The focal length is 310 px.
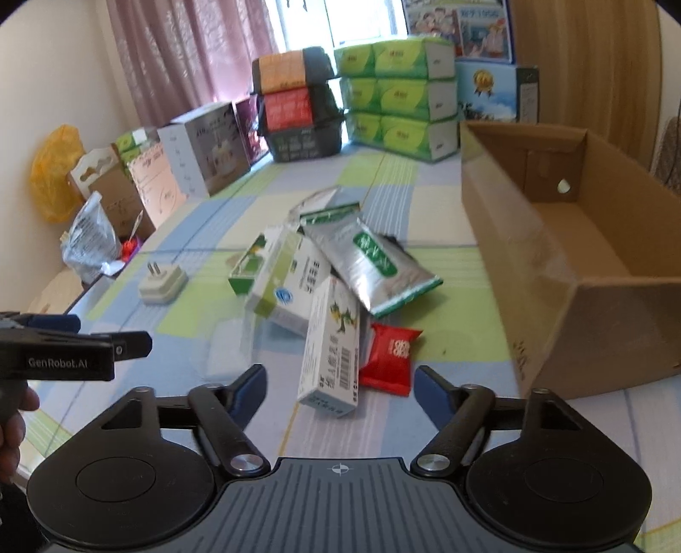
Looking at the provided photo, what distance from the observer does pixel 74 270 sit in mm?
907

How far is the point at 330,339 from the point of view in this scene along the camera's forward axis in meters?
0.25

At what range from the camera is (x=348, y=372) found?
0.799 ft

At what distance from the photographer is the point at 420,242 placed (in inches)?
15.42

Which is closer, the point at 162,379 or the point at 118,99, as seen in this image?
the point at 162,379

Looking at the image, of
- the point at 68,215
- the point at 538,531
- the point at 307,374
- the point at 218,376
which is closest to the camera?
the point at 538,531

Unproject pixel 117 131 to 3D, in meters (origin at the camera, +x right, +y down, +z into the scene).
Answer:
(-1.444, -1.061, 1.509)

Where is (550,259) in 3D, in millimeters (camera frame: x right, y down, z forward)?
(125, -21, 159)

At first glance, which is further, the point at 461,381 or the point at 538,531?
the point at 461,381

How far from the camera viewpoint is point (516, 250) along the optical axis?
21.9 centimetres

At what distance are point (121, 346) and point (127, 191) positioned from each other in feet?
3.90

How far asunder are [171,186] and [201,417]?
1490 millimetres

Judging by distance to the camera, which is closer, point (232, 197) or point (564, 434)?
point (564, 434)

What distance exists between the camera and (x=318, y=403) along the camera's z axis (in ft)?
0.73

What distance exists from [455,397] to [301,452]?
17.2 centimetres

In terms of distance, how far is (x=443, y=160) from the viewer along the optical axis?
57.0 centimetres

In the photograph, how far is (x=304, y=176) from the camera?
610mm

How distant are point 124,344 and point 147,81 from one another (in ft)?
6.70

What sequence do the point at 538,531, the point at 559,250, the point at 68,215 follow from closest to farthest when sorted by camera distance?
1. the point at 538,531
2. the point at 559,250
3. the point at 68,215

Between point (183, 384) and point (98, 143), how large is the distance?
197.8 centimetres

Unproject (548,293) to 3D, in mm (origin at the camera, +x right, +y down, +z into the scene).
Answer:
(128, -1, 165)

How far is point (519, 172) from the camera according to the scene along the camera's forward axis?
387 millimetres

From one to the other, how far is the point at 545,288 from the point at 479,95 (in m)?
0.52
